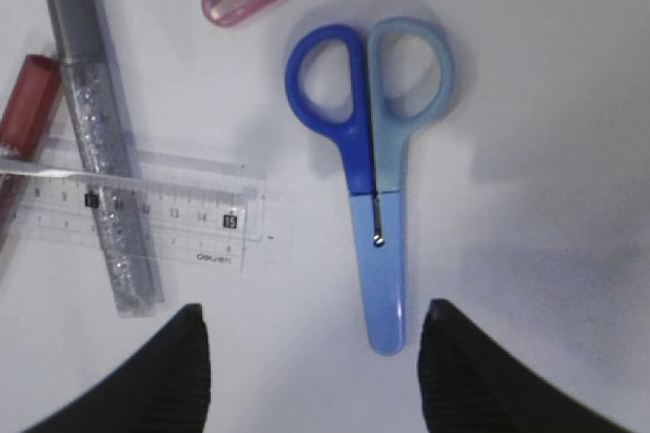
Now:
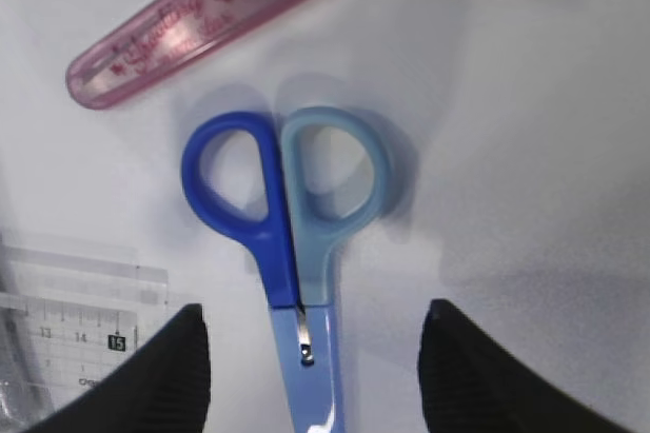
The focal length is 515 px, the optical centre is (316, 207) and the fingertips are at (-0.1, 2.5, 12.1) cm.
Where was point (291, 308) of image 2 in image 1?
[367, 194]
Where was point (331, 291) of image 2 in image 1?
[401, 179]
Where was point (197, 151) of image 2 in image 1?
[299, 59]
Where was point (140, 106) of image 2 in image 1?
[256, 24]
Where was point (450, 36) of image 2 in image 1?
out of view
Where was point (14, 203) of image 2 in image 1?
[147, 112]
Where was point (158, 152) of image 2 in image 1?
[267, 62]
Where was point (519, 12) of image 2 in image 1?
out of view
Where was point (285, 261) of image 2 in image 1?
[365, 154]
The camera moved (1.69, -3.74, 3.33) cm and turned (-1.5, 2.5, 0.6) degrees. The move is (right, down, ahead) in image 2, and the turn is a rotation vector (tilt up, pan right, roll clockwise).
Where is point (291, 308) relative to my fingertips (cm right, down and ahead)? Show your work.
Same point in image 1: (367, 194)
Lens distortion: small
Without the rotation = (367, 194) rotated by (1.5, -2.5, -0.6) degrees = (344, 180)
Disparity in y = 180 - 308 = -128 px
Pixels from centre = 180 - 207 = -27 px
Depth = (focal length × move down - pixels from centre × move ahead) / disparity = (515 × (-3.74) - (-27) × 3.33) / (-128) = (-1926.1 - (-89.91)) / (-128) = -1836.19 / (-128) = 14.3 cm
Right of the camera = (x - centre x) × depth / focal length = (291 - 316) × 14.3 / 515 = -0.7 cm
Down from the camera = (y - centre y) × depth / focal length = (308 - 207) × 14.3 / 515 = 2.8 cm
From the fingertips = (right, down, depth) - fingertips = (-0.7, 2.8, 14.3) - (-0.1, 2.5, 12.1) = (-0.6, 0.3, 2.2) cm
Is that point where the fingertips would close? no
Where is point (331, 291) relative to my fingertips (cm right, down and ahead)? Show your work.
Same point in image 1: (401, 179)
Lens distortion: small
Without the rotation = (401, 179) rotated by (1.5, -2.5, -0.6) degrees = (378, 165)
Disparity in y = 165 - 291 = -126 px
Pixels from centre = 165 - 207 = -42 px
Depth = (focal length × move down - pixels from centre × move ahead) / disparity = (515 × (-3.74) - (-42) × 3.33) / (-126) = (-1926.1 - (-139.86)) / (-126) = -1786.24 / (-126) = 14.2 cm
Right of the camera = (x - centre x) × depth / focal length = (331 - 316) × 14.2 / 515 = 0.4 cm
Down from the camera = (y - centre y) × depth / focal length = (291 - 207) × 14.2 / 515 = 2.3 cm
From the fingertips = (right, down, depth) - fingertips = (0.4, 2.3, 14.2) - (-0.1, 2.5, 12.1) = (0.5, -0.2, 2.1) cm
Is that point where the fingertips would close? no
